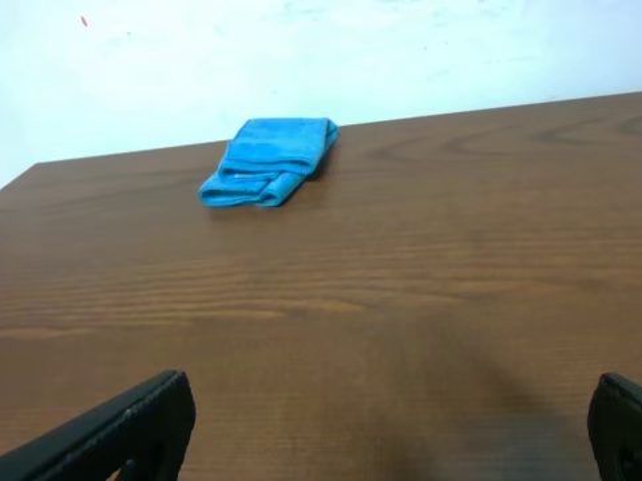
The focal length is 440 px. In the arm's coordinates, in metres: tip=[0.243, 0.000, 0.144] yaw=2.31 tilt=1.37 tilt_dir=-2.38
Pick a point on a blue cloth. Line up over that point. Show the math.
Blue cloth: pixel (278, 147)
Going straight down, the gripper lands: below the picture
Gap right in the picture ≈ -0.136 m
Gap up in the picture ≈ 0.396 m
Picture right, in the arm's axes = (cos(yaw), sin(yaw)) = (cos(2.31), sin(2.31)) = (-0.674, 0.739)
Picture up, in the arm's axes = (-sin(yaw), cos(yaw)) = (-0.739, -0.674)
Move = gap right × picture right + gap up × picture up = -0.136 × (-0.674, 0.739) + 0.396 × (-0.739, -0.674) = (-0.201, -0.367) m
New position = tip + move = (0.243, 0.000) + (-0.201, -0.367) = (0.042, -0.367) m
Distance to move = √((-0.201)² + (-0.367)²) = 0.418 m
Lined up before moving (within 0.02 m)? 0.418 ≥ 0.02, so no
